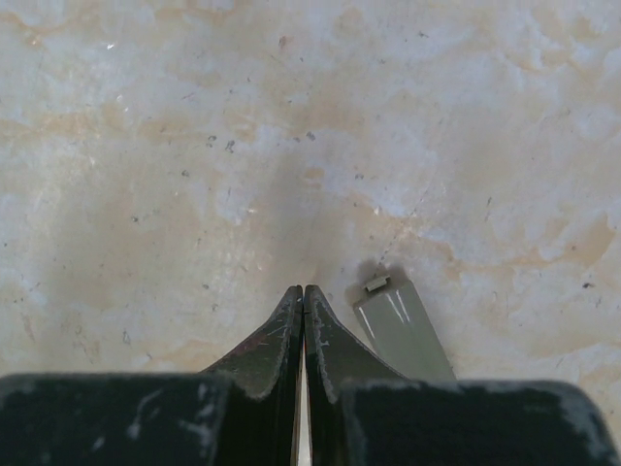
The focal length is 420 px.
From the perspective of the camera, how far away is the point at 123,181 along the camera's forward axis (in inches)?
5.97

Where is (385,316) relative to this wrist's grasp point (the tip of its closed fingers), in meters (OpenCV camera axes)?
(0.030, 0.009, 0.007)

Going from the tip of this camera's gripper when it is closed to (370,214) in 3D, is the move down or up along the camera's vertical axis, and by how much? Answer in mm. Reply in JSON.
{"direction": "up", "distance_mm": 28}

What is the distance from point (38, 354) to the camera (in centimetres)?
17.0

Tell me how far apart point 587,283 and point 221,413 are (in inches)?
6.76

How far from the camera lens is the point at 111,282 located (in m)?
0.162

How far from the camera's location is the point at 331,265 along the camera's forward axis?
0.159 metres

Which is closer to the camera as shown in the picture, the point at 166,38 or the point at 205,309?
the point at 166,38

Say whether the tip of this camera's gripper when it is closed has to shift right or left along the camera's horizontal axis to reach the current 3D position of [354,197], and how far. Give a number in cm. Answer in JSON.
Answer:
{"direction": "right", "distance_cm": 1.8}

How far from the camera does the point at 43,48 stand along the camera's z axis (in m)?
0.141

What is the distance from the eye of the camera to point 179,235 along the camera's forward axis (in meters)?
0.157

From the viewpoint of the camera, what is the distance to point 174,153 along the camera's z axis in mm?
149

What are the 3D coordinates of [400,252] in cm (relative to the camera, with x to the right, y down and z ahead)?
(3.4, 0.7, 15.8)

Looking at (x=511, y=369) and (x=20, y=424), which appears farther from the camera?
(x=511, y=369)

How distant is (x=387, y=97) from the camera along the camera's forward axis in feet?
0.471

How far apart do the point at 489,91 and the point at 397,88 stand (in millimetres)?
32

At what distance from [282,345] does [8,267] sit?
0.131 meters

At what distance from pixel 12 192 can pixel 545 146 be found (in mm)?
193

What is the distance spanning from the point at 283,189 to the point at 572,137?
0.104 metres

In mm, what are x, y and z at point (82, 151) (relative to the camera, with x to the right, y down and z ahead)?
(-81, -29, 149)

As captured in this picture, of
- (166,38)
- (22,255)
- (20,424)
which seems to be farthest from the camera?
(22,255)

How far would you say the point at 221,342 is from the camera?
0.552 ft

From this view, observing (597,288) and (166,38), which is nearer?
(166,38)

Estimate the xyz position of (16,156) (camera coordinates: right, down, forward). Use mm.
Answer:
(-105, -27, 150)

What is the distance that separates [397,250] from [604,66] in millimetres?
94

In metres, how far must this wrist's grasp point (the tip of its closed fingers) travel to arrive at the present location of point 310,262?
0.015

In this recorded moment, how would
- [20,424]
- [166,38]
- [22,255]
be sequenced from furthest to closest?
[22,255] > [166,38] > [20,424]
